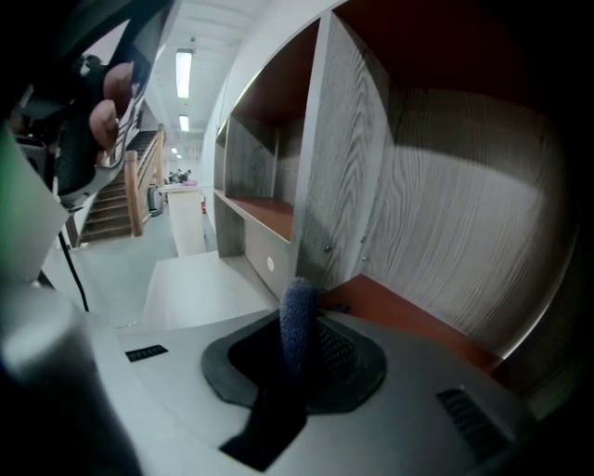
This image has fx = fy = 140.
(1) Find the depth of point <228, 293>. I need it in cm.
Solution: 45.0 cm
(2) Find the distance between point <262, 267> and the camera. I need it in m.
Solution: 0.527 m
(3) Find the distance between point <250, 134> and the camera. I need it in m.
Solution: 0.283 m
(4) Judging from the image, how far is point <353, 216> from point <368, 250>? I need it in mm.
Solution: 84 mm
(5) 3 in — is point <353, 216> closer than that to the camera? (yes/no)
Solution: no
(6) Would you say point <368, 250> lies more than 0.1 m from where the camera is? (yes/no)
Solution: yes
